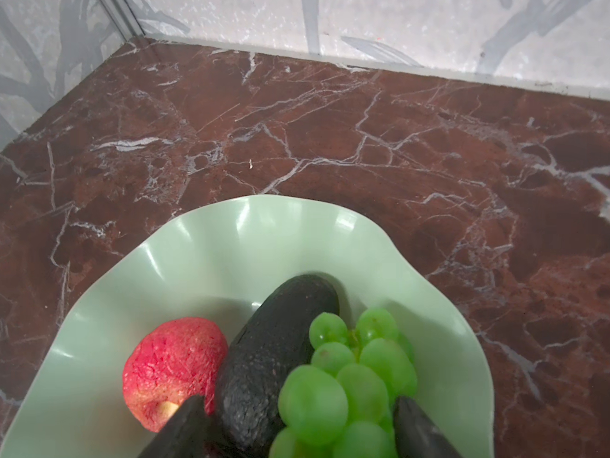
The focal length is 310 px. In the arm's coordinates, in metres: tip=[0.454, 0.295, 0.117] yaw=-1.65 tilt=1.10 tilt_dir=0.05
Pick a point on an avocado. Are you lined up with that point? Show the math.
Avocado: pixel (270, 348)
Going straight down, the gripper lands at: (294, 411)
Gap right in the image ≈ -0.025 m
Gap up in the image ≈ 0.033 m
Image right, in the arm's axes = (cos(yaw), sin(yaw)) = (cos(-1.65), sin(-1.65)) = (-0.079, -0.997)
Image up, in the arm's axes = (-sin(yaw), cos(yaw)) = (0.997, -0.079)
Move = gap right · image right + gap up · image up = -0.025 · (-0.079, -0.997) + 0.033 · (0.997, -0.079) = (0.035, 0.022) m
New position = tip + move = (0.454, 0.295) + (0.035, 0.022) = (0.489, 0.317) m
Distance to move = √(0.035² + 0.022²) = 0.041 m
Lined up (within 0.02 m)? 0.041 ≥ 0.02, so no
